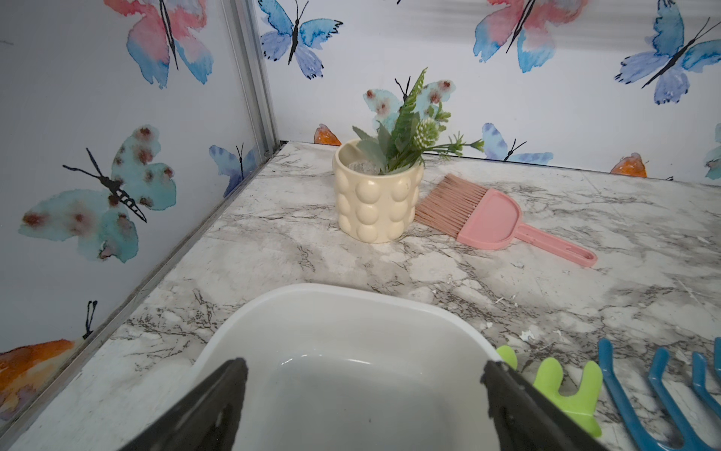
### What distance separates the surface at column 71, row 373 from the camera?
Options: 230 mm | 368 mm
230 mm

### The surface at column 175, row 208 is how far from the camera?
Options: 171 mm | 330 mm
330 mm

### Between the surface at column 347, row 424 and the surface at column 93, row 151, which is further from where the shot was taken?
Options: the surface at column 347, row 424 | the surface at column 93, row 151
the surface at column 93, row 151

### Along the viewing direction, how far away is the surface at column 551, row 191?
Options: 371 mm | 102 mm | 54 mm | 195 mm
371 mm

